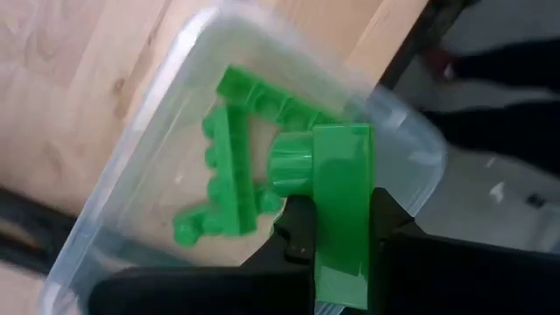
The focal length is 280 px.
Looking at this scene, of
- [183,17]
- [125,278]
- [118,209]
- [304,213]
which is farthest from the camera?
[118,209]

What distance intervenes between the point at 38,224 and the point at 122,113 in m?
0.148

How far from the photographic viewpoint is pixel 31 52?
274 millimetres

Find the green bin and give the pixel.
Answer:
(130, 166)

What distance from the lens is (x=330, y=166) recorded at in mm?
99

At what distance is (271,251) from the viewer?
0.071 metres

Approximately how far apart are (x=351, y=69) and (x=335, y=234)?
0.259 metres

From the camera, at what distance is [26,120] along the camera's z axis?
0.290m

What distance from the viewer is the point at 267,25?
0.961 feet

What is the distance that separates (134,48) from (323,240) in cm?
28.5

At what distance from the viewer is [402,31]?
311mm

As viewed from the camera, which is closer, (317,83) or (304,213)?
(304,213)

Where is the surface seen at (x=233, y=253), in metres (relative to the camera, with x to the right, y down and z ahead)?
(-0.063, 0.119, 0.361)

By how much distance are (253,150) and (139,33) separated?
0.543 ft

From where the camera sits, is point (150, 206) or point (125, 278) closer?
point (125, 278)

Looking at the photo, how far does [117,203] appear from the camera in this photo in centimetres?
32.5

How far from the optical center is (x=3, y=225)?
0.301 metres

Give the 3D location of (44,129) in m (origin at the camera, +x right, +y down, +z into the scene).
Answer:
(-0.251, -0.032, 0.295)
